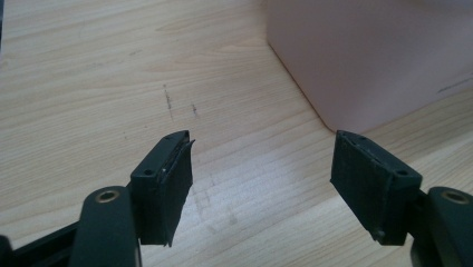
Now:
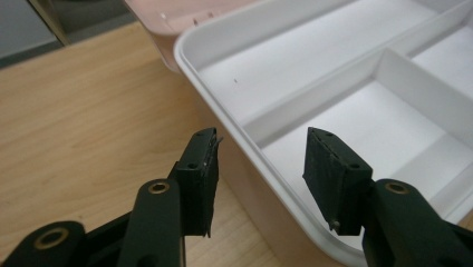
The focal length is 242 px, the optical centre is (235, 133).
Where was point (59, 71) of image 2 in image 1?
out of view
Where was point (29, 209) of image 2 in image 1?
[118, 72]
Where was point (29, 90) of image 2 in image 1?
out of view
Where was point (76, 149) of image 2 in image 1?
[160, 32]
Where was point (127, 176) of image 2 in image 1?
[208, 60]
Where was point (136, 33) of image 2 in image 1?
out of view
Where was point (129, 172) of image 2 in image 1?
[211, 58]
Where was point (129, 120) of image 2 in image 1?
[211, 15]
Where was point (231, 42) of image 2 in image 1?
out of view
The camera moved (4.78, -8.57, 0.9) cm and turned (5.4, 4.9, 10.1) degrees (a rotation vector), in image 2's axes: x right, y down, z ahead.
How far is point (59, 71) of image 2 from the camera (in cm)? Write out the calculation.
Same point in image 1: out of view, so can't triangulate
Depth: about 32.0 cm
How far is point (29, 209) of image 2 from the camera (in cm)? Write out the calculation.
Same point in image 1: (118, 72)
Lens distortion: small
With the camera's turn undone = (118, 72) rotated by (-5.4, -4.9, -10.1) degrees = (86, 117)
Shift in y = 117 - 209 = -92 px
Pixels from centre = 117 - 133 = -16 px
Depth = (focal length * move down - pixels from centre * move ahead) / shift = (242 * (-8.57) - (-16) * 0.9) / (-92) = (-2073.94 - (-14.4)) / (-92) = -2059.54 / (-92) = 22.4 cm
